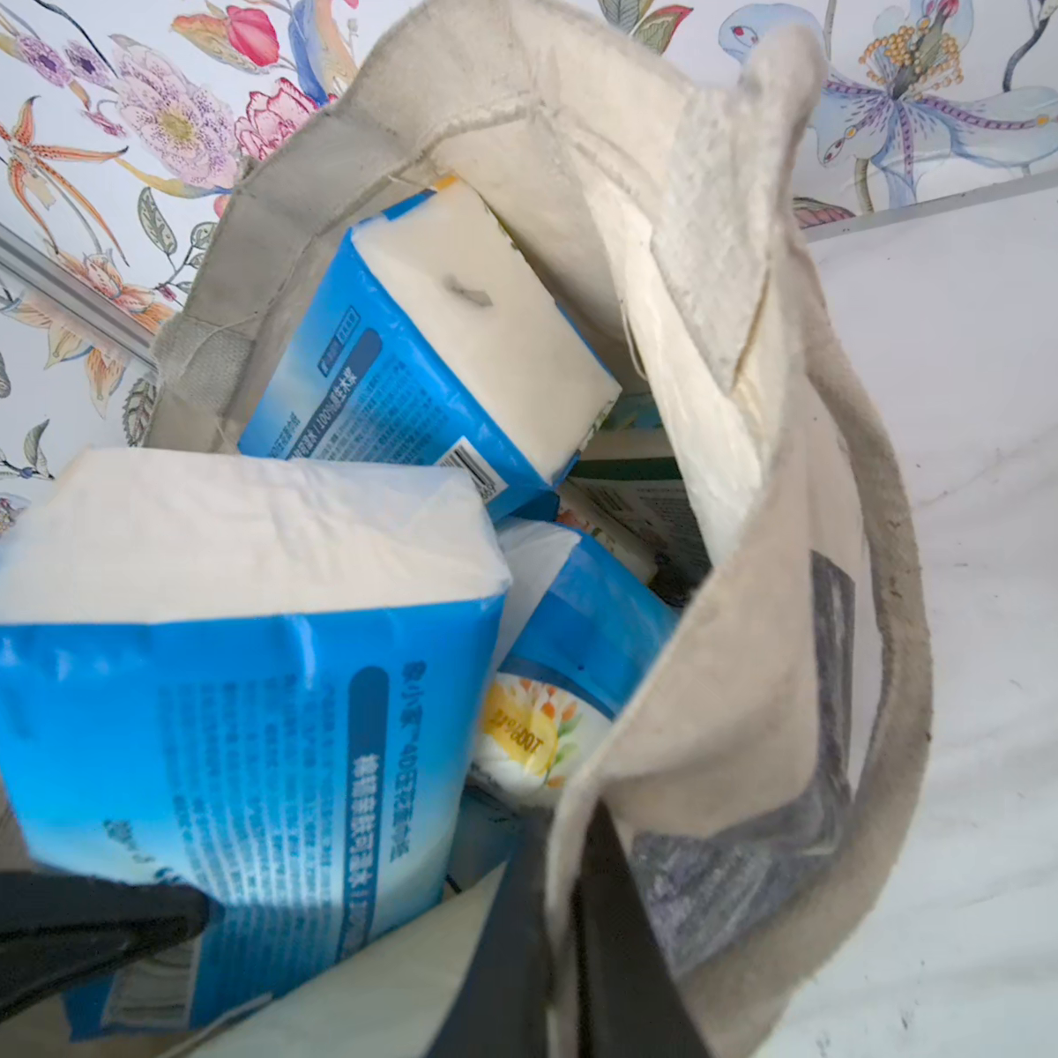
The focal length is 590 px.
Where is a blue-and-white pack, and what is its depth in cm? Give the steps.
Pixel: (436, 361)
Edge pixels: (314, 298), (586, 439)
Size in the image = sqrt((586 - 314)^2 + (439 - 298)^2) = 306 px
Physical size: about 9.3 cm
Depth = focal length * physical size / size in the image = 590 * 9.3 / 306 = 17.9 cm
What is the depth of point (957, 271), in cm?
37.2
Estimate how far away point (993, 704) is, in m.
0.274
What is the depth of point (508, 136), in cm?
17.0
